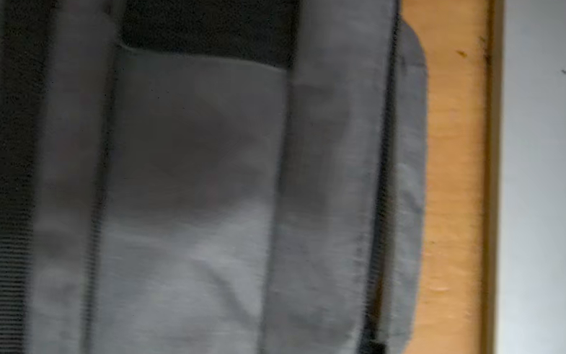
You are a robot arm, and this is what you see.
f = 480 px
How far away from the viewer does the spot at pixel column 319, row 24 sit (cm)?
It's 15.6 centimetres away.
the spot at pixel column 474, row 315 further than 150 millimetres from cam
Yes
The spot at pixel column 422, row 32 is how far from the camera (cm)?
The spot at pixel column 422, row 32 sits about 22.7 centimetres away.
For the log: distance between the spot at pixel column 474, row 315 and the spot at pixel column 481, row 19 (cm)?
I'd say 12.4 centimetres.
